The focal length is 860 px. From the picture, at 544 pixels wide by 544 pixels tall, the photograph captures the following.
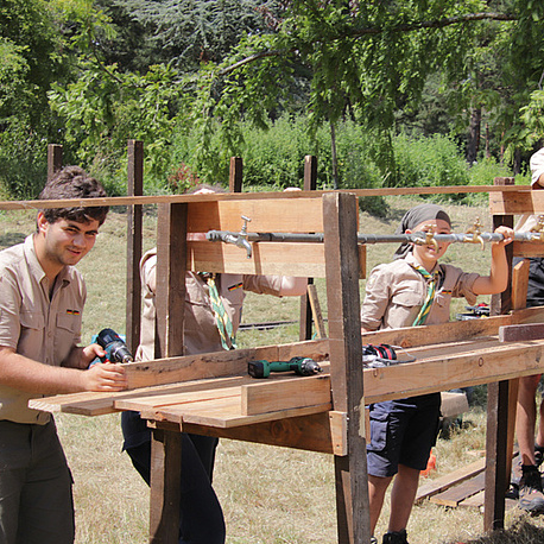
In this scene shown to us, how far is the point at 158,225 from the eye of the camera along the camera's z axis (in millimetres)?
3176

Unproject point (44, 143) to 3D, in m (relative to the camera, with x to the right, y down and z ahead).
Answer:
(-4.39, -2.48, 16.57)

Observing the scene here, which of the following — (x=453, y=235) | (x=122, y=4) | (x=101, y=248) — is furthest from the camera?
(x=122, y=4)

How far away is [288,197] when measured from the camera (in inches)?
113

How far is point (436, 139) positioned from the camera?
82.1 feet

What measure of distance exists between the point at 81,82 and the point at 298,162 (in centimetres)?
1114

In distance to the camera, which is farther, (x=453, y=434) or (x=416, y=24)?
(x=416, y=24)

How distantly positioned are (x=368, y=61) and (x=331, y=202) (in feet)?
22.9

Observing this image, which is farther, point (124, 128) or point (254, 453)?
point (124, 128)

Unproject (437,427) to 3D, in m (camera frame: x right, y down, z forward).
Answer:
(0.83, 0.78, 4.28)

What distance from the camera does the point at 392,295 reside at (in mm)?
4193

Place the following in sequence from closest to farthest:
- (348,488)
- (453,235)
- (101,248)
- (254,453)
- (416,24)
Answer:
(348,488) → (453,235) → (254,453) → (416,24) → (101,248)

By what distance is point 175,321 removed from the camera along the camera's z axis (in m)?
3.13

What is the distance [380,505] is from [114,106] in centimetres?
673

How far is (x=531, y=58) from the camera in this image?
8.13m

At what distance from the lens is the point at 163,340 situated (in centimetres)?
313

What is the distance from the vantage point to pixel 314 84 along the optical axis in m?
9.47

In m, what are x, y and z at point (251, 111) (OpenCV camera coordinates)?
(-0.23, -1.81, 9.69)

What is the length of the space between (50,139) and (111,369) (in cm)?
1438

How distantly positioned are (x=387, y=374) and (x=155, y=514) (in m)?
1.00

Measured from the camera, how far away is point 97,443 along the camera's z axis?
20.3 feet

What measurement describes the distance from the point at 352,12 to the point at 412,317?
673 centimetres
